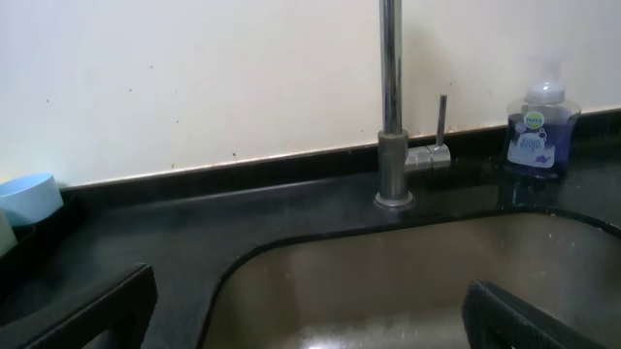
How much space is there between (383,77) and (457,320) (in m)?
0.34

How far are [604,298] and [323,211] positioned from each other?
322 mm

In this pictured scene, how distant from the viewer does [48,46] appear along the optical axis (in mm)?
425

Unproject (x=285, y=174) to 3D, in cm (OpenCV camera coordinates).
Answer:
(-3.6, -0.6, 50.0)

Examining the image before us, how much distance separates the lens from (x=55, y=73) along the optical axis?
0.44 m

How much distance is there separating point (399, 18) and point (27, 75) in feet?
1.64

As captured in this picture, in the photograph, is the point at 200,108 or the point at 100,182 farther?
the point at 100,182

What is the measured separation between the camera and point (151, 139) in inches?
19.09

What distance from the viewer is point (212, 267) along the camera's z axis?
364mm

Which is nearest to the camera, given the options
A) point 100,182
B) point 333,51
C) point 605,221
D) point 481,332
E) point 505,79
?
point 481,332

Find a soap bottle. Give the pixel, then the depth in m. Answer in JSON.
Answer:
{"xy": [539, 131], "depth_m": 0.421}

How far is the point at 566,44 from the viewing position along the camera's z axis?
0.46 metres

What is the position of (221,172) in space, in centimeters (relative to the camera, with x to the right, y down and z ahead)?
(-13.6, -0.9, 49.7)

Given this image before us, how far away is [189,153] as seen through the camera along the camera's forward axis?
49.7cm

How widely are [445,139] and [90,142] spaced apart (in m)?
0.55

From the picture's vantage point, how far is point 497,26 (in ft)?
1.45

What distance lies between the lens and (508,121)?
45.9 cm

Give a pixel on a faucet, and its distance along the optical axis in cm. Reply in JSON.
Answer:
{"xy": [390, 108], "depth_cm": 37.9}

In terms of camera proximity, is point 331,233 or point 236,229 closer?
point 331,233
